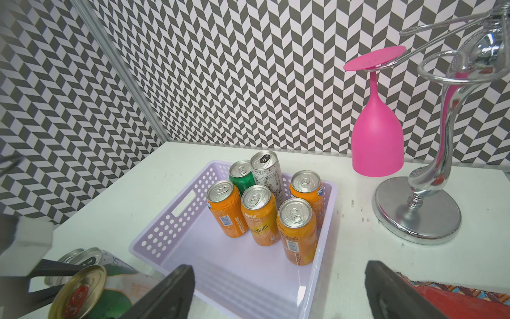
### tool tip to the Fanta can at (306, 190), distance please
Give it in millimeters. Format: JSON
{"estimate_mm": 225}

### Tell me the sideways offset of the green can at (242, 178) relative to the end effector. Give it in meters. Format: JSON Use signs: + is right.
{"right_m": -0.057}

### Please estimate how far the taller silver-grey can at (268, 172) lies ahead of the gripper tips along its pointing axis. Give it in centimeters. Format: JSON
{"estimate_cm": 23.5}

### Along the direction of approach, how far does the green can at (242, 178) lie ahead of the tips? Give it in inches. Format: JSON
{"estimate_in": 10.0}

